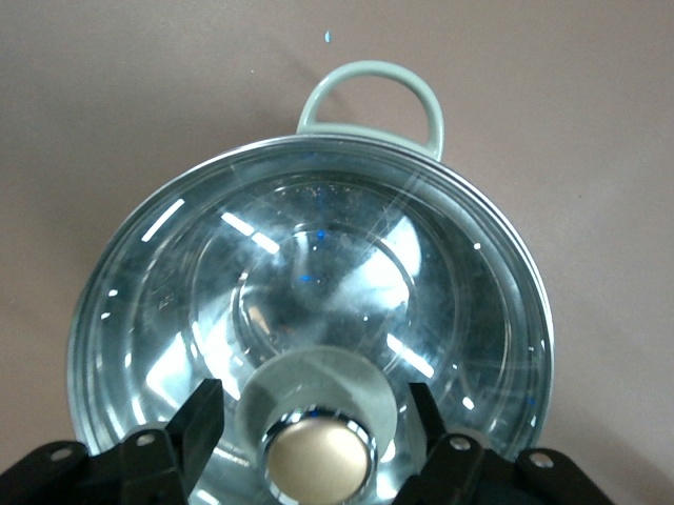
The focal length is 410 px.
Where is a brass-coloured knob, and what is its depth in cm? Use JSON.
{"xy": [319, 459], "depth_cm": 15.9}
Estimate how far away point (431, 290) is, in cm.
28.9
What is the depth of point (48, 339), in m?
0.331
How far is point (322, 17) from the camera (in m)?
0.293
